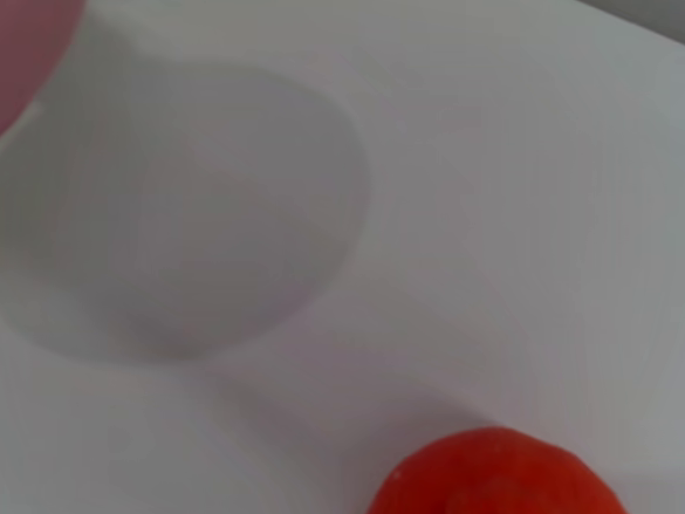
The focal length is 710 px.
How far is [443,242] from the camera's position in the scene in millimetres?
314

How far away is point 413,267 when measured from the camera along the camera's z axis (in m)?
0.307

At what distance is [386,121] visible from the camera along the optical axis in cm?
34.2

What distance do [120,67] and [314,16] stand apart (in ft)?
0.342

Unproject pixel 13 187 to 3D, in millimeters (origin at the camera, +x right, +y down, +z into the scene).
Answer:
(-144, -30, 313)

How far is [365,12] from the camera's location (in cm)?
38.2

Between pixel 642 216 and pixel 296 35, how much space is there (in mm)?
193

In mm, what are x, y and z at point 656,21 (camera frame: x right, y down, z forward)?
(173, -130, 394)

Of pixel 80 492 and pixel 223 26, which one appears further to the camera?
pixel 223 26

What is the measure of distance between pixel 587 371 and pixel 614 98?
14.8cm

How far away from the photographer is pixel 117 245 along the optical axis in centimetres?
29.9

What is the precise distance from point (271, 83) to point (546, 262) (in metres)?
0.159

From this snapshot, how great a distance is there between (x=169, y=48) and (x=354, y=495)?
0.781 feet

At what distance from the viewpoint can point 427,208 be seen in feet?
1.054

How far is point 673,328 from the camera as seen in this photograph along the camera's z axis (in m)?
0.302

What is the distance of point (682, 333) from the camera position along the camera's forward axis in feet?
0.988

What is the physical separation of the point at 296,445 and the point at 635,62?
0.861ft

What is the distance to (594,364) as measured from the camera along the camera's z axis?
292mm

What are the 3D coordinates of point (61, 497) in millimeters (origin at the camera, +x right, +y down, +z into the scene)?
(-101, 87, 259)
